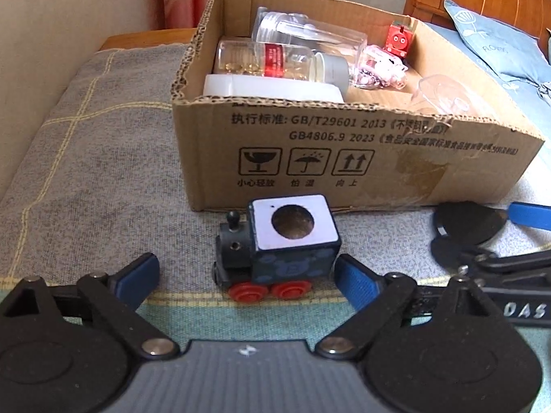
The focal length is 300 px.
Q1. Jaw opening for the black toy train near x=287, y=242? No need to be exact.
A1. About 5 cm across.

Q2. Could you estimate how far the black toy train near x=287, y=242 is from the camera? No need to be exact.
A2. That's 11 cm.

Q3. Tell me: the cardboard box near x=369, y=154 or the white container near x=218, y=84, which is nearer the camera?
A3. Looks like the cardboard box.

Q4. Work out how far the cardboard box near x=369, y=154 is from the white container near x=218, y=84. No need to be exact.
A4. 9 cm

